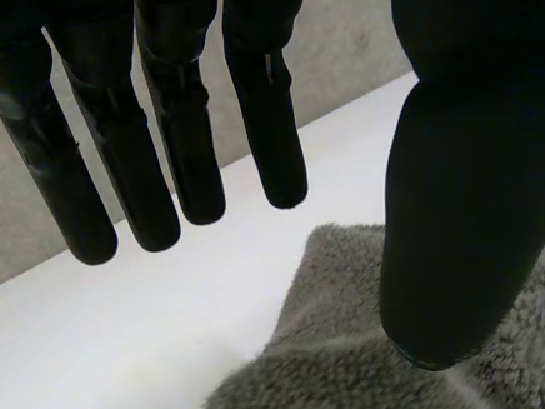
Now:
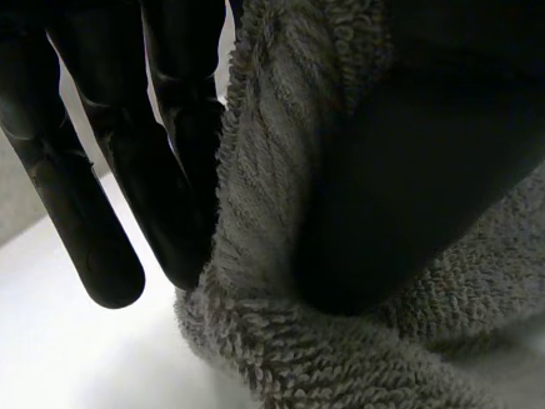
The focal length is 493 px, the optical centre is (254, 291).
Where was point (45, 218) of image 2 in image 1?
hidden
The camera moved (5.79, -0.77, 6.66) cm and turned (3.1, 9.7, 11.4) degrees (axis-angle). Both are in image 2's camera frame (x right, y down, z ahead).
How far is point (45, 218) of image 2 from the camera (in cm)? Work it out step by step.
Same point in image 1: hidden, so can't triangulate
Estimated depth ~ 61.7 cm
